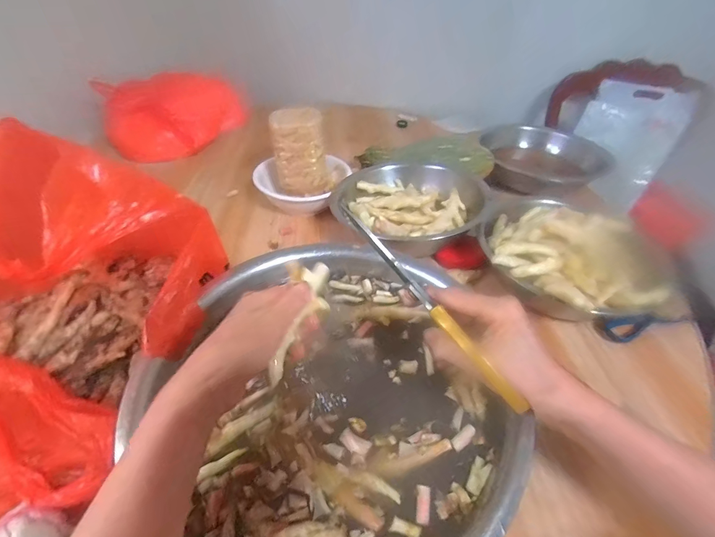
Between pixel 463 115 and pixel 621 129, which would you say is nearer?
pixel 621 129

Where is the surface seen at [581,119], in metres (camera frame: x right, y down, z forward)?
(0.628, -0.418, 0.999)

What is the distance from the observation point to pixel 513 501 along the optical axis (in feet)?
0.87

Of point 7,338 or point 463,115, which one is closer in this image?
point 7,338

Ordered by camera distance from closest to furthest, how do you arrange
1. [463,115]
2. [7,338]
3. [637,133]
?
[7,338], [637,133], [463,115]

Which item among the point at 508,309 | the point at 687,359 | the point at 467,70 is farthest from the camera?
the point at 467,70

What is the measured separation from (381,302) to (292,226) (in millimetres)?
314

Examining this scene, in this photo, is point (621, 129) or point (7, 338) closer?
point (7, 338)

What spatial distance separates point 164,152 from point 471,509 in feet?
3.07

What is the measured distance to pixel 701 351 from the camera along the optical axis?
501 mm

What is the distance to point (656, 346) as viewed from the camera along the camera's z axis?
50.5 centimetres

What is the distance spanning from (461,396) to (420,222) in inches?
13.63

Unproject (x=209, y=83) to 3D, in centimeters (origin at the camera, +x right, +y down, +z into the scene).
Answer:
(-38.5, -48.0, 92.8)

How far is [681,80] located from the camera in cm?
86.7

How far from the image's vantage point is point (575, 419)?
288 mm

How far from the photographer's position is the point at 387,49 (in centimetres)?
121.8

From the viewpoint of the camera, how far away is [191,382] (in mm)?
251

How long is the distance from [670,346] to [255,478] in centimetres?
57.5

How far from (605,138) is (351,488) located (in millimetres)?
1126

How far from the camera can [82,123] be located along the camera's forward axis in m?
1.00

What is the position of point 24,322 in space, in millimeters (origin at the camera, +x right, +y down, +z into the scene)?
(-422, 68, 452)

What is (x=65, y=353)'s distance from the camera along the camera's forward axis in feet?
1.35

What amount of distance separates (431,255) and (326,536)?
1.486 ft
